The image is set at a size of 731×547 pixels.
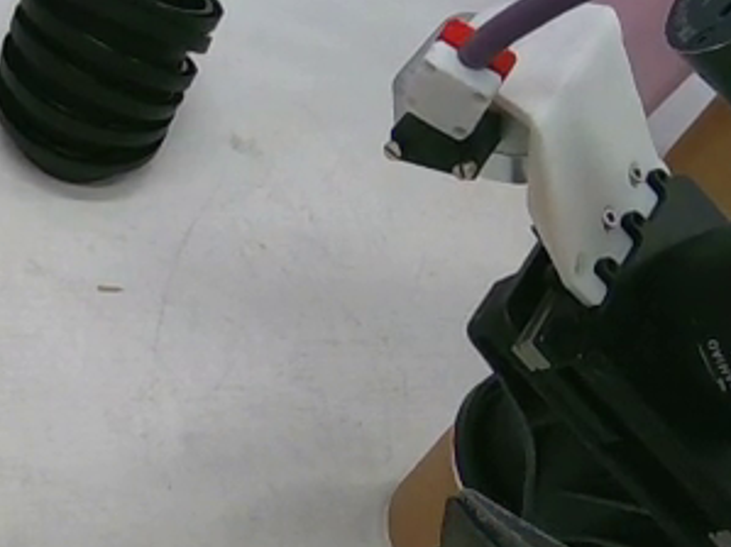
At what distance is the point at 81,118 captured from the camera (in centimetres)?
43.9

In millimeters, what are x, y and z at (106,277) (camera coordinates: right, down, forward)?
(-125, 1, 455)

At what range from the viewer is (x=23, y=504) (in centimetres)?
37.6

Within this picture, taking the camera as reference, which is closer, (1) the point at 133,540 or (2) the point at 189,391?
(1) the point at 133,540

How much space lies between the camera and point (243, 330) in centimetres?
47.3

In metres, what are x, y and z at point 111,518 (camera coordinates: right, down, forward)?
(-0.107, 0.104, 0.390)

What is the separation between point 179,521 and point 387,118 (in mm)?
297

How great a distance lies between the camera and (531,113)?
23.3 centimetres

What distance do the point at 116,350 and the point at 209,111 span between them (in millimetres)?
168

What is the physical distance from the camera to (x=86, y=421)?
40.9 centimetres

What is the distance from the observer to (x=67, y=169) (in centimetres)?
45.8

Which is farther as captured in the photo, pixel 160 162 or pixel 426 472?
pixel 160 162

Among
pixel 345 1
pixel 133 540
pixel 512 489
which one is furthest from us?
pixel 345 1

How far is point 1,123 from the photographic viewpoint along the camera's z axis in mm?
451

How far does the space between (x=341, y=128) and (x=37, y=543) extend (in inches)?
12.18

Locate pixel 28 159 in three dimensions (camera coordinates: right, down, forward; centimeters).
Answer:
(-16.8, -5.8, 47.1)

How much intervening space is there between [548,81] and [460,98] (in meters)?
0.020

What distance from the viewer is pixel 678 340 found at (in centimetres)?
25.7

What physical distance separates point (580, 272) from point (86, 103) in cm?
27.0

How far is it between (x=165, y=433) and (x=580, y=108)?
25.4 centimetres

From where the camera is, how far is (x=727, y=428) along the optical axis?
0.266m

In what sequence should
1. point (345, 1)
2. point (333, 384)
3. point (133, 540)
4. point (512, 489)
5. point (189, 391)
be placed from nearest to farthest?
point (512, 489) < point (133, 540) < point (189, 391) < point (333, 384) < point (345, 1)

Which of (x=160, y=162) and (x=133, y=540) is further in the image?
(x=160, y=162)
